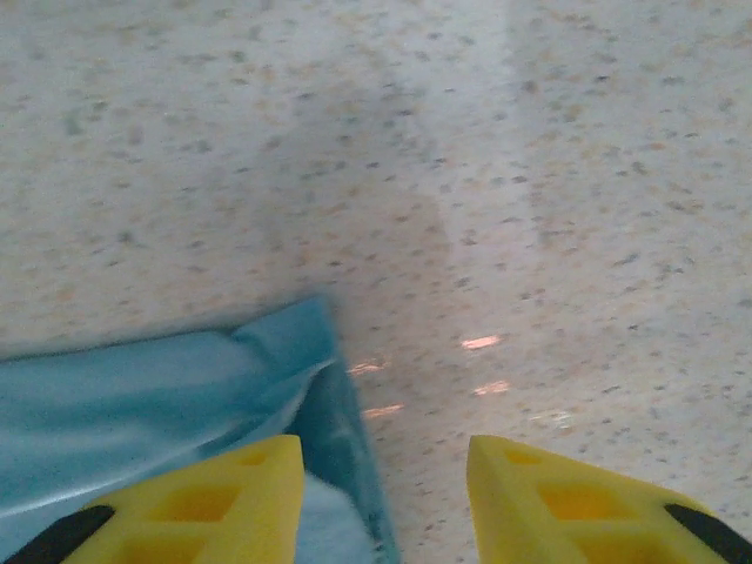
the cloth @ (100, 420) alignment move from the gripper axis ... left 87 millimeters, down 26 millimeters
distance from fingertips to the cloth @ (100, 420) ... 99 millimeters
